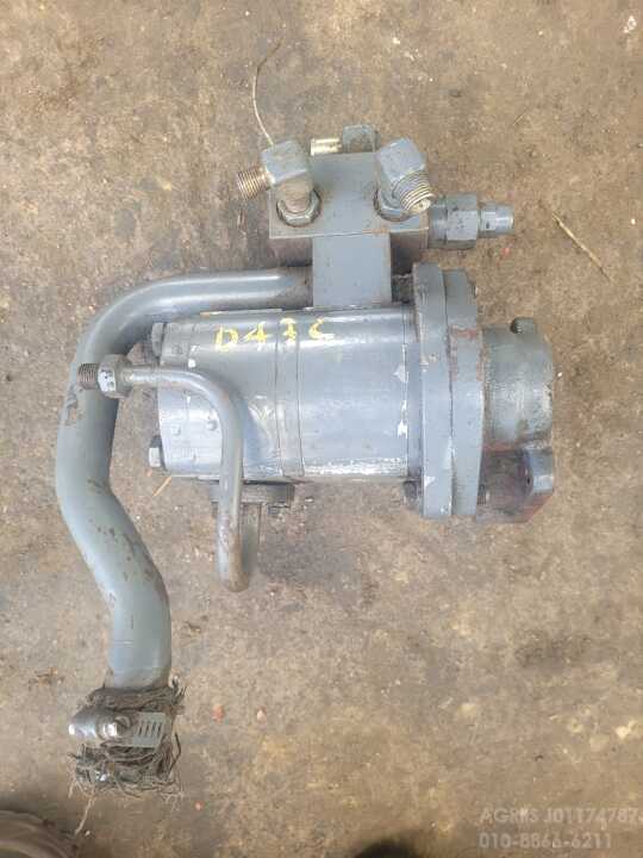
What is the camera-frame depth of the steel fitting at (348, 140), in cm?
40.1
